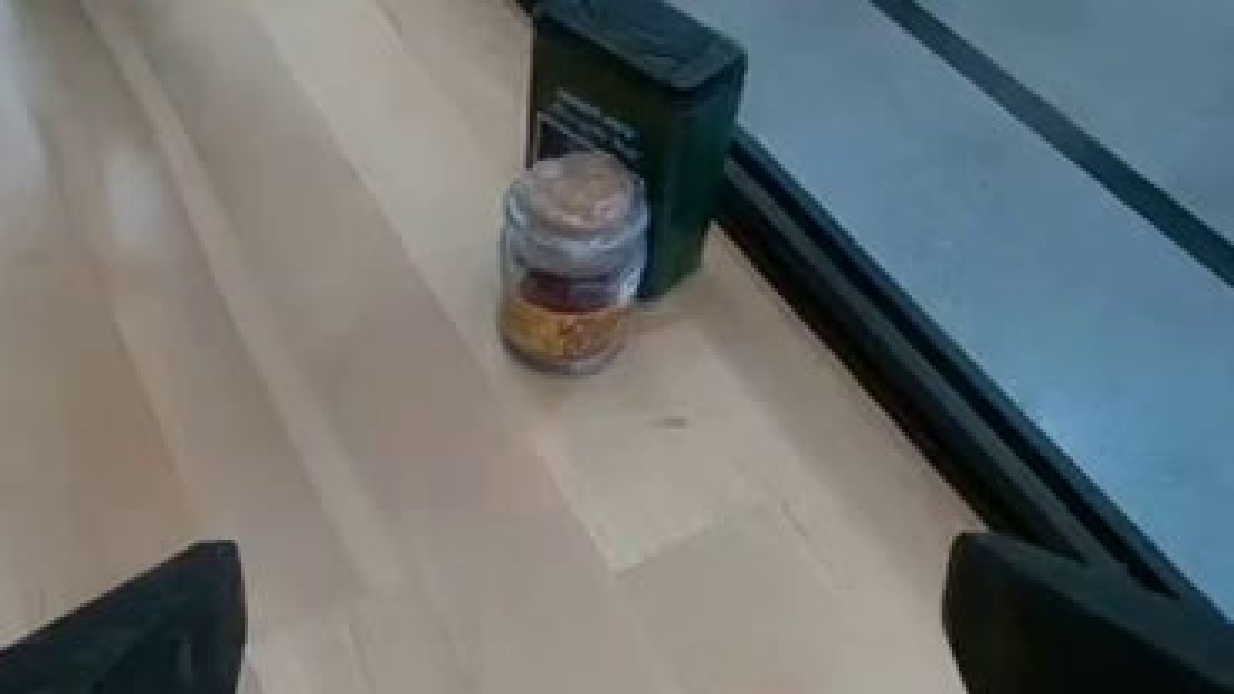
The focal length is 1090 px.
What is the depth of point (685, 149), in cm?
29.9
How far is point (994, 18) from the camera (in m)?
1.96
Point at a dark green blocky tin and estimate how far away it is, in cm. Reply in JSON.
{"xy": [635, 82], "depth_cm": 29.3}
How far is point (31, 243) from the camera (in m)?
0.36
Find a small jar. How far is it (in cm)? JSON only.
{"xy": [575, 202], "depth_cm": 29.2}
